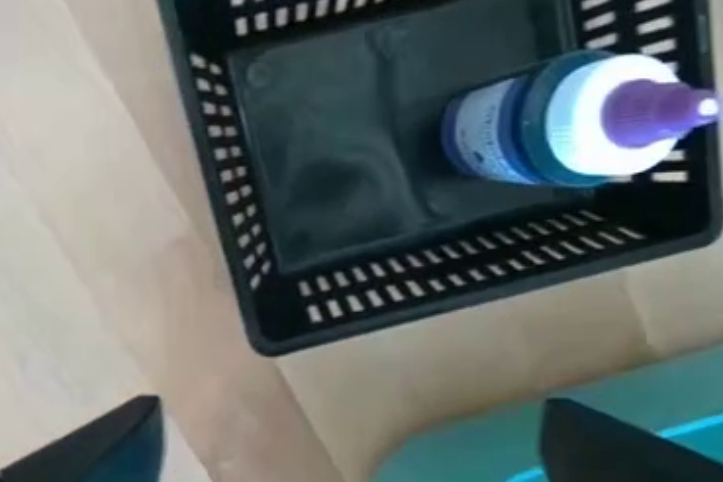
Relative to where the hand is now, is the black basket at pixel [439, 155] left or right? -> right
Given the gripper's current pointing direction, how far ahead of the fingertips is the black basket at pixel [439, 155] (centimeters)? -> 15 centimeters
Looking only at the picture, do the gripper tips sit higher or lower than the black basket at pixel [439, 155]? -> lower
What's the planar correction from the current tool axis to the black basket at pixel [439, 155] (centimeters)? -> right 4 centimeters, then up 3 centimeters
